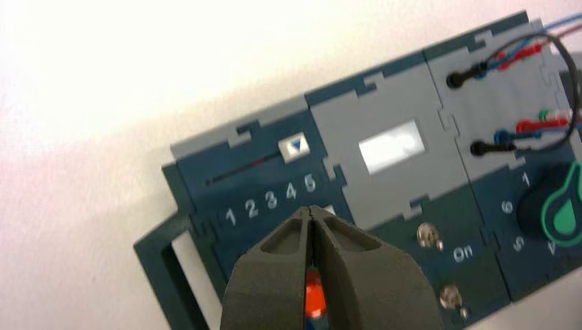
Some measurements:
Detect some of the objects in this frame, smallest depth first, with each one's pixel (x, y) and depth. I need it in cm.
red cable: [530, 51]; 20.6 cm
gray electronic task board: [383, 148]; 22.1 cm
black cable: [454, 80]; 22.1 cm
red cable: [524, 126]; 23.2 cm
blue cable: [501, 136]; 23.4 cm

